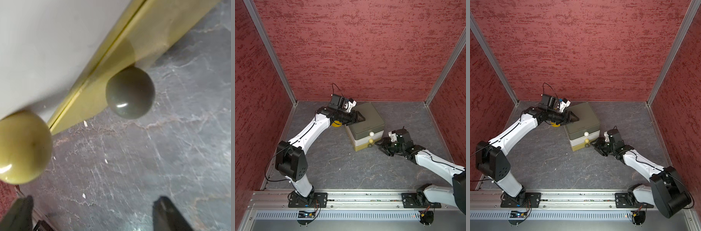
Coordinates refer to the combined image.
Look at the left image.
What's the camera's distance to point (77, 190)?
37.4 centimeters
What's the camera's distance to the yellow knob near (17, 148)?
10.0 centimeters
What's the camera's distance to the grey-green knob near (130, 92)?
13.7 centimeters
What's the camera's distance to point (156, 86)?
18.5 centimeters
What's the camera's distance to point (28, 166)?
10.3 centimeters
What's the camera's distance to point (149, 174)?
22.8 centimeters
